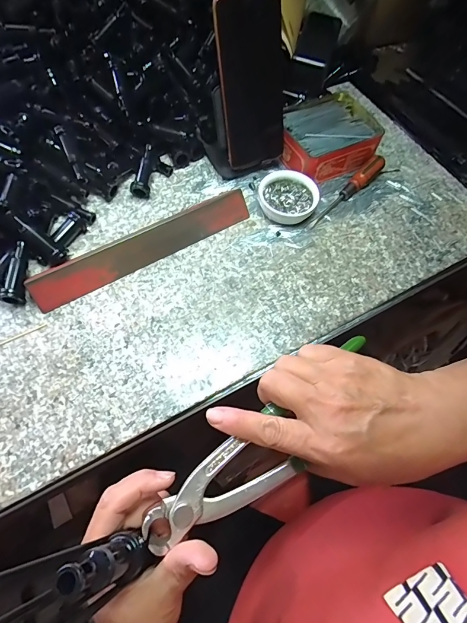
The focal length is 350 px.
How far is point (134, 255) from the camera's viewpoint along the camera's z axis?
398 millimetres

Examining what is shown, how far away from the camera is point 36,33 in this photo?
1.401 ft

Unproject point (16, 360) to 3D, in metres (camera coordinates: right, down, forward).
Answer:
(-0.214, 0.048, 0.347)

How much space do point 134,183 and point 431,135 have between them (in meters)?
0.475

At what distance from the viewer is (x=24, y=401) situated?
1.080 ft

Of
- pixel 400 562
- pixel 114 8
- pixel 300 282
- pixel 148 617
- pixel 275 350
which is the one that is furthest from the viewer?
pixel 114 8

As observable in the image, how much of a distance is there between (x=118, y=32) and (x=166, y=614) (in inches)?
24.17

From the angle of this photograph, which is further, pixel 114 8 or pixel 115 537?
pixel 114 8

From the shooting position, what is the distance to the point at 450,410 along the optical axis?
0.720 feet

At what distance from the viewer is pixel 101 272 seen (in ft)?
1.264

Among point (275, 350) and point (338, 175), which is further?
point (338, 175)

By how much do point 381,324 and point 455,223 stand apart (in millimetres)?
504

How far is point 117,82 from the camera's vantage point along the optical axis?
0.431m

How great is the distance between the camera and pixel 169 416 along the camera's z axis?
33.0cm

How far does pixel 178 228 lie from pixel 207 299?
0.094m

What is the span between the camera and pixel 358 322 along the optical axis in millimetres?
394

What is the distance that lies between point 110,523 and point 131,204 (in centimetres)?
35.5

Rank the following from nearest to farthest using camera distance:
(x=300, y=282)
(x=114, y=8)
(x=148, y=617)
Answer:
(x=148, y=617)
(x=300, y=282)
(x=114, y=8)

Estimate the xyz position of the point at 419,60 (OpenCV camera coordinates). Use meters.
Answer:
(0.397, -0.536, 0.752)

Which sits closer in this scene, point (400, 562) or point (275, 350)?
point (400, 562)

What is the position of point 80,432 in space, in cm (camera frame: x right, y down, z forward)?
(-13.9, 11.0, 31.9)

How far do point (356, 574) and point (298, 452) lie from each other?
0.112 m

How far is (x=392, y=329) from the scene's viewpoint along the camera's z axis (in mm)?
934
